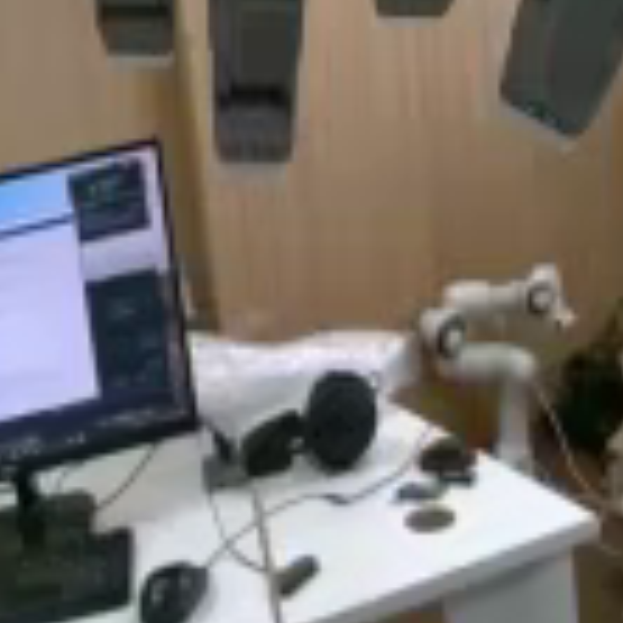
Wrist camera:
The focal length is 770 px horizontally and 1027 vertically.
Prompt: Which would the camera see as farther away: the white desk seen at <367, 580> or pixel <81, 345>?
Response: pixel <81, 345>

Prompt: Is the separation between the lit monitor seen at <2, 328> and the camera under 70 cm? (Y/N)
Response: N

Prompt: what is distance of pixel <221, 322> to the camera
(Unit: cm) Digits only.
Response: 257.7

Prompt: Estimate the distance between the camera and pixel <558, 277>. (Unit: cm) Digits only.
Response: 288.8

